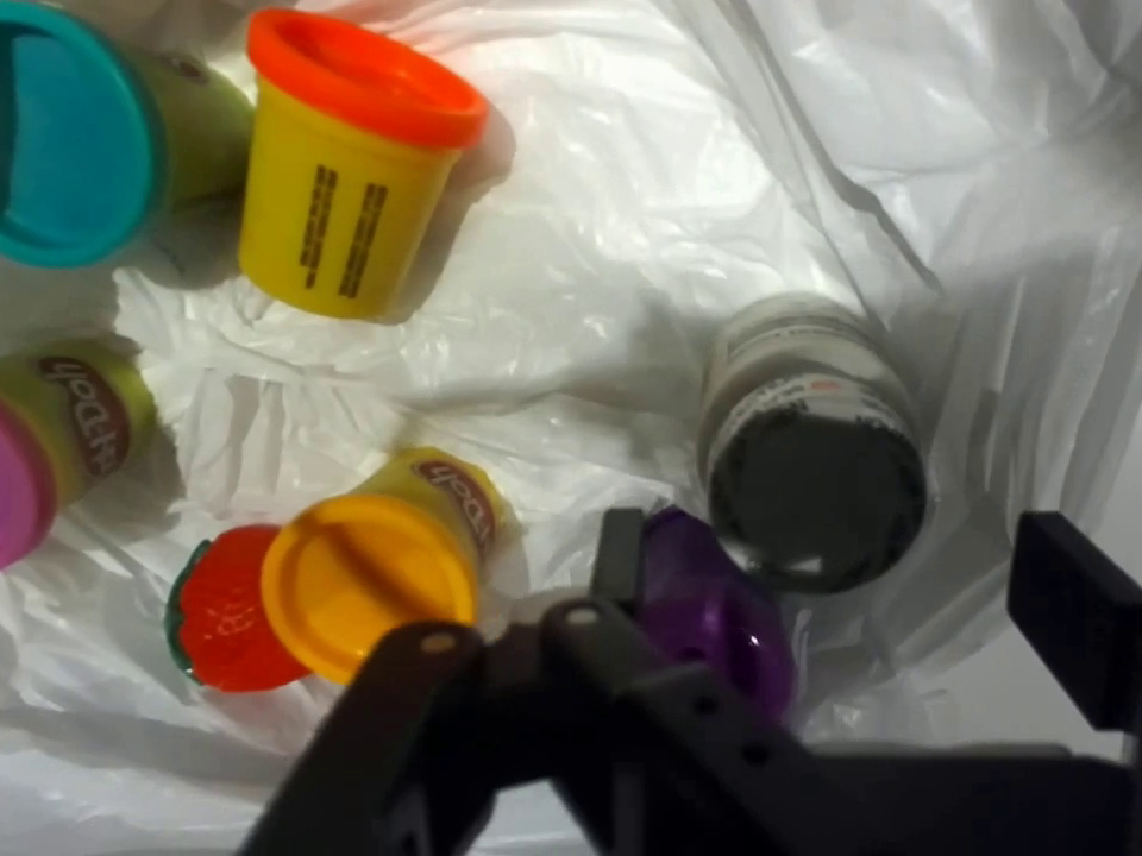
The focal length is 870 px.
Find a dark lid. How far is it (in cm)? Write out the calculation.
Position in the image: (816, 499)
Opposite edges: (710, 501), (926, 501)
Size in pixels = 926 − 710 = 216 px
Physical size ≈ 3.8 cm
Depth = focal length × physical size ÷ size in pixels = 870 × 3.8 ÷ 216 = 15.3 cm
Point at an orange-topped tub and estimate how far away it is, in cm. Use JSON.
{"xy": [370, 583], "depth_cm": 20.6}
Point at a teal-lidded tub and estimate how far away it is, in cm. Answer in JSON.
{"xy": [50, 143], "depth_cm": 17.5}
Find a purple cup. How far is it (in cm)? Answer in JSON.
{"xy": [727, 620], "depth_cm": 19.5}
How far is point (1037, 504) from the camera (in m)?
0.196
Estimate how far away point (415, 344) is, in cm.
22.8
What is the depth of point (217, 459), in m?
0.244
